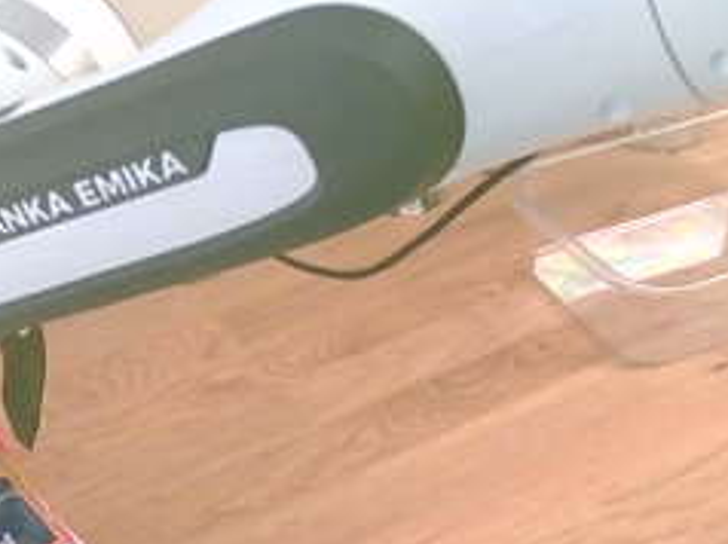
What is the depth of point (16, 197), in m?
0.330
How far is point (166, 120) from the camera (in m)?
0.304
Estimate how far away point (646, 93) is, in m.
0.302
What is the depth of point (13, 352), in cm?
64.1
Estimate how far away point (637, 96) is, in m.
0.304
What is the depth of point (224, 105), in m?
0.297
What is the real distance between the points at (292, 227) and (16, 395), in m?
0.379
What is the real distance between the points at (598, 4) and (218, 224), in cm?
10.9
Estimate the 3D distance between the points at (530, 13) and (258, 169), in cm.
7.6
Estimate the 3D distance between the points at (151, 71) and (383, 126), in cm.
6.4
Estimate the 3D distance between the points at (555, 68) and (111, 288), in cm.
13.6
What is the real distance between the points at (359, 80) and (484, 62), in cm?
3.2
